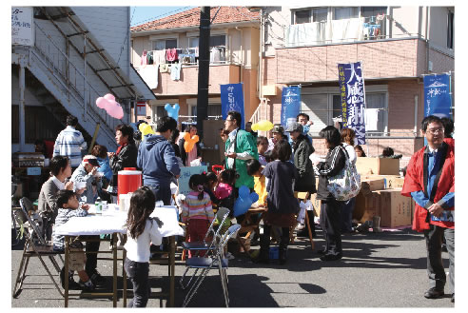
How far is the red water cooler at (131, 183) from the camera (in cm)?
582.0
